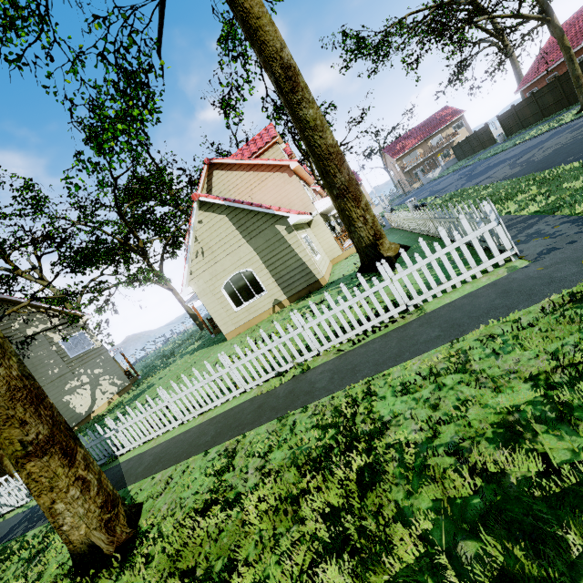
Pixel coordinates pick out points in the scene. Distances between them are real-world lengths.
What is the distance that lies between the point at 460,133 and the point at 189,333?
57633mm

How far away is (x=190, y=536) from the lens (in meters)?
3.39

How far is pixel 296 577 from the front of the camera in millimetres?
2408

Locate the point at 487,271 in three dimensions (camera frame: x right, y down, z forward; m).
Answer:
(3.52, -0.35, 5.22)

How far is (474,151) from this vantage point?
1534 inches

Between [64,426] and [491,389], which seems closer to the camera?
[491,389]

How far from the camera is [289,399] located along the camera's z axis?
5.17 meters

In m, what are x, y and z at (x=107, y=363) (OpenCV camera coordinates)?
(-13.52, 5.33, 21.47)

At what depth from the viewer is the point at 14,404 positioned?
3893mm

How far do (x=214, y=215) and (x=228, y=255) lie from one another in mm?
1942

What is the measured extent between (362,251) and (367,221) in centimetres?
103

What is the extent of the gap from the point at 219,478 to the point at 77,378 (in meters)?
20.0

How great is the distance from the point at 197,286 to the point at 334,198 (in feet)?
27.8

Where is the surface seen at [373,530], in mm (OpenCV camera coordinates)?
(650, 1907, 2324)

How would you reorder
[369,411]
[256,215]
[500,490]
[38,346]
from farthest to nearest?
[38,346], [256,215], [369,411], [500,490]

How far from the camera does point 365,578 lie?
6.81 ft

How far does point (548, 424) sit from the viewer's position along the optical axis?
2.32 meters

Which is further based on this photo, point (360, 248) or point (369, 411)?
point (360, 248)

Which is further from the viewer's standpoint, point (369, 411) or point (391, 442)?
point (369, 411)

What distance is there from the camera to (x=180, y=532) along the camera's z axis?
11.8 feet

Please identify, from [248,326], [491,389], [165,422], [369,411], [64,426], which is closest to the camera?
[491,389]

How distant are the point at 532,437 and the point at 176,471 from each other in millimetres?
5347

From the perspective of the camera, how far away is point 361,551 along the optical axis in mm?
2242
